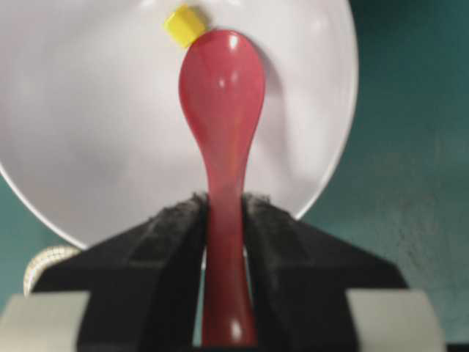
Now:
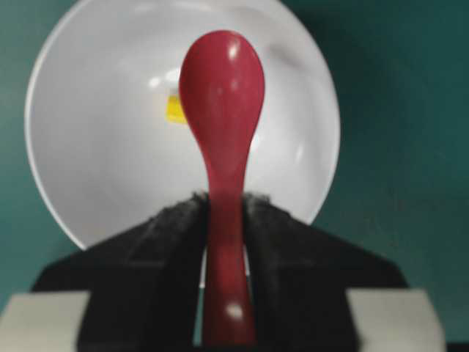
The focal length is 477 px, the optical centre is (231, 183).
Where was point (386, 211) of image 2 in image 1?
[429, 152]
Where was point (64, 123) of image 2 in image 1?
[20, 74]
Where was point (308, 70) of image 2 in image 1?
out of view
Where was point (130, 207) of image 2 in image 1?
[117, 166]
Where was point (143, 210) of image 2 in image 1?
[133, 167]
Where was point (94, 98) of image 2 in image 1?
[54, 39]
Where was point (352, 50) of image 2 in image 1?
out of view
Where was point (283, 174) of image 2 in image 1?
[293, 117]
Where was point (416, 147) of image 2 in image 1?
out of view
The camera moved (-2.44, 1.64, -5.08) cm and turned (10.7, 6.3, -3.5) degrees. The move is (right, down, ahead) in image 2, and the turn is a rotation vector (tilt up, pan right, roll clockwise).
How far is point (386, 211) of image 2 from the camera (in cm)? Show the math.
Same point in image 1: (429, 152)
Lens distortion: small
Without the rotation = (429, 152) rotated by (-10.7, -6.3, 3.5) degrees = (370, 251)
Disparity in y = 251 - 211 = 40 px
Pixels from centre = 251 - 183 = 68 px
Depth = (focal length * move down - pixels from centre * move ahead) / disparity = (477 * 1.64 - 68 * (-5.08)) / 40 = (782.28 - (-345.44)) / 40 = 1127.72 / 40 = 28.2 cm
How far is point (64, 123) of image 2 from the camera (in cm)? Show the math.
Same point in image 1: (20, 74)
Lens distortion: small
Without the rotation = (20, 74) rotated by (-10.7, -6.3, 3.5) degrees = (-34, 147)
Disparity in x = -34 - 64 = -98 px
Pixels from centre = -34 - 231 = -265 px
Depth = (focal length * move right - pixels from centre * move ahead) / disparity = (477 * (-2.44) - (-265) * (-5.08)) / (-98) = (-1163.88 - 1346.2) / (-98) = -2510.08 / (-98) = 25.6 cm
